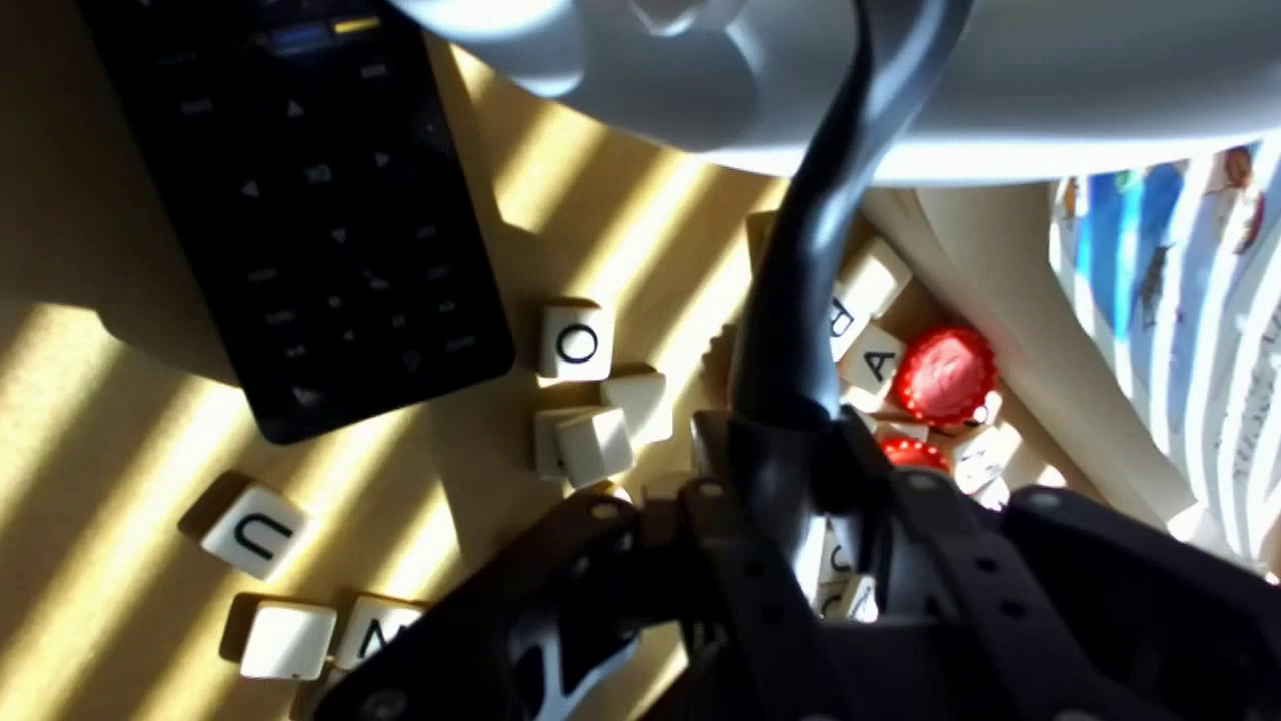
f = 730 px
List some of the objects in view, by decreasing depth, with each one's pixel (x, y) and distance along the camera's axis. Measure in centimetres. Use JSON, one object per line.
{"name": "white letter cube", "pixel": [978, 459], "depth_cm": 24.7}
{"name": "white letter cube", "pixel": [885, 431], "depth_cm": 23.8}
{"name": "red bottle cap", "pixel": [947, 375], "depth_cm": 23.7}
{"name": "white letter cube", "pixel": [873, 359], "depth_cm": 23.0}
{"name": "blue white printed packet", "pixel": [1172, 271], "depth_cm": 22.9}
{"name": "white letter cube", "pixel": [871, 282], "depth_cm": 22.4}
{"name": "white letter cube", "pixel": [845, 323], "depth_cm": 22.3}
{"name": "white letter cube", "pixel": [641, 397], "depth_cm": 20.1}
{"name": "white letter cube", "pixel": [549, 466], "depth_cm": 19.6}
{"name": "white letter cube", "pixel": [594, 446], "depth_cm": 19.3}
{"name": "white letter cube", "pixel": [577, 341], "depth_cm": 19.1}
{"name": "white letter cube", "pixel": [286, 640], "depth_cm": 18.0}
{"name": "white letter cube", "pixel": [260, 529], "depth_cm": 17.2}
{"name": "black remote control", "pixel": [300, 156], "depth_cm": 13.9}

